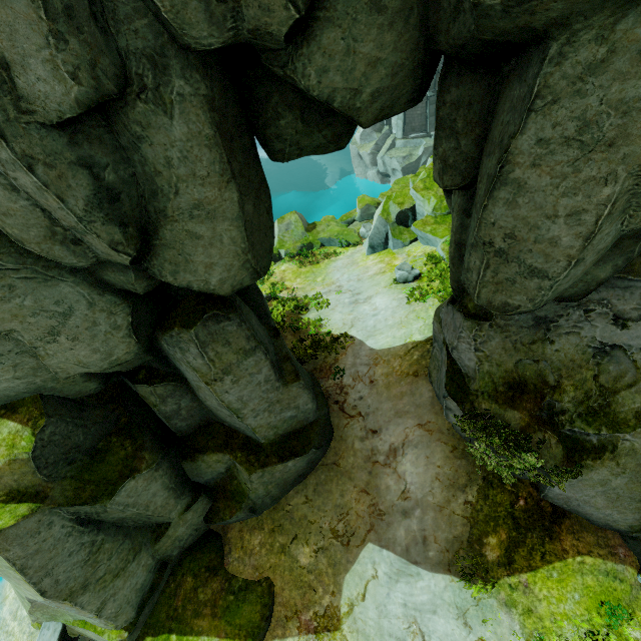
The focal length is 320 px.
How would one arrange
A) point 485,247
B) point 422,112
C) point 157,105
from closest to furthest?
point 157,105 → point 485,247 → point 422,112

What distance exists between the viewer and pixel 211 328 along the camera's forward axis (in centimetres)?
760

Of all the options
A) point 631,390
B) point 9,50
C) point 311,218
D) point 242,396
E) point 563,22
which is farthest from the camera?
point 311,218

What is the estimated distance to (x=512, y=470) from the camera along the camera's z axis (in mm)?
7238

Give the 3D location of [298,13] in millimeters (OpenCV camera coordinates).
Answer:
(-205, -2924, 3053)

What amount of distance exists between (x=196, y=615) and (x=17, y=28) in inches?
491

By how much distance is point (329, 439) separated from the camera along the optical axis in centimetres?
1126

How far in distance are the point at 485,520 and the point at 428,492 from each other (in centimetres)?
148

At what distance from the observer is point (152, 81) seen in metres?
3.81

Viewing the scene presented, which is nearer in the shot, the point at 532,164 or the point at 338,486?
the point at 532,164

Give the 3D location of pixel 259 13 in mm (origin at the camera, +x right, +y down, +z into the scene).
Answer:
(-583, -2956, 3086)

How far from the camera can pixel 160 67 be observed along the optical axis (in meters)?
3.69

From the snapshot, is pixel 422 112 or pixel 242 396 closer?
pixel 242 396

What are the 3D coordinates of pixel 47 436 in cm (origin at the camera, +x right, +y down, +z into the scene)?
(-637, 270, 748)

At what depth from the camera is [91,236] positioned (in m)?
4.42

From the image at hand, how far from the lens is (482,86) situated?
167 inches

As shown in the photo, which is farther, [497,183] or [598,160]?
[497,183]

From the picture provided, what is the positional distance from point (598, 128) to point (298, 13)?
3.07 meters

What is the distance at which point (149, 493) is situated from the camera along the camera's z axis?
339 inches

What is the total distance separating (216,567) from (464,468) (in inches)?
314

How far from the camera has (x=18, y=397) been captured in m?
7.39

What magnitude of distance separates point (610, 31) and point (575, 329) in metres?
5.01

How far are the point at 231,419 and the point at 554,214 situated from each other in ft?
29.2
